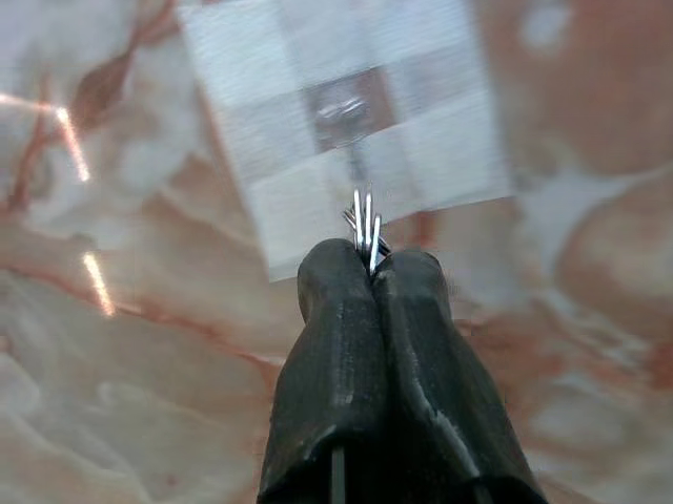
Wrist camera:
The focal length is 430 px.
Q1. Find the distance between the hook at <347, 110> and pixel <544, 221>. In mm, please. A rough figure will do. Leave out the unit.
A1. 91

Q2. Find the distance between pixel <96, 91> and pixel <157, 43>. In mm, please. A rough figure will do. Leave out the unit.
A2. 31

Q3. Find the distance between pixel <313, 141> and pixel <238, 324>. In mm, please. A rough figure will do. Leave out the unit.
A3. 87

Q4. Find the distance between pixel <358, 261> and pixel <583, 86>. In mm, please. A rough figure will do. Leave out the unit.
A4. 123

